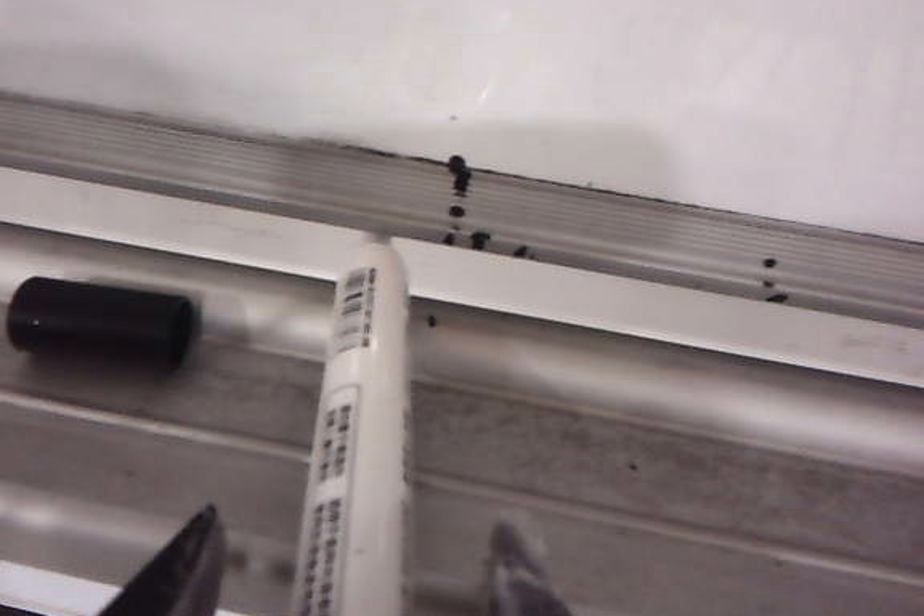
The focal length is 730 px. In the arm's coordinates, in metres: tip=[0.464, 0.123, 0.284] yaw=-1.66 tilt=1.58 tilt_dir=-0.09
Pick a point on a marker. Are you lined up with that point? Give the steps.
Marker: at (353, 461)
Going straight down, the gripper lands at: (351, 533)
Offset right in the image ≈ -0.001 m
Offset up in the image ≈ 0.011 m
Image right, in the arm's axes = (cos(yaw), sin(yaw)) = (cos(-1.66), sin(-1.66)) = (-0.089, -0.996)
Image up, in the arm's axes = (-sin(yaw), cos(yaw)) = (0.996, -0.089)
Move = offset right × image right + offset up × image up = -0.001 × (-0.089, -0.996) + 0.011 × (0.996, -0.089) = (0.011, 0.000) m
New position = tip + move = (0.464, 0.123) + (0.011, 0.000) = (0.475, 0.123) m
Length of the move = √(0.011² + 0.000²) = 0.011 m
Lined up (within 0.02 m)? 0.011 < 0.02, so yes
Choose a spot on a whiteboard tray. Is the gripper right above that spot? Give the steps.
Whiteboard tray: at (668, 411)
Going straight down, the gripper lands at: (351, 533)
Offset right in the image ≈ 0.059 m
Offset up in the image ≈ 0.049 m
Image right, in the arm's axes = (cos(yaw), sin(yaw)) = (cos(-1.66), sin(-1.66)) = (-0.089, -0.996)
Image up, in the arm's axes = (-sin(yaw), cos(yaw)) = (0.996, -0.089)
Move = offset right × image right + offset up × image up = 0.059 × (-0.089, -0.996) + 0.049 × (0.996, -0.089) = (0.044, -0.063) m
New position = tip + move = (0.464, 0.123) + (0.044, -0.063) = (0.508, 0.060) m
Length of the move = √(0.044² + (-0.063)²) = 0.077 m
Lined up (within 0.02 m)? 0.077 ≥ 0.02, so no
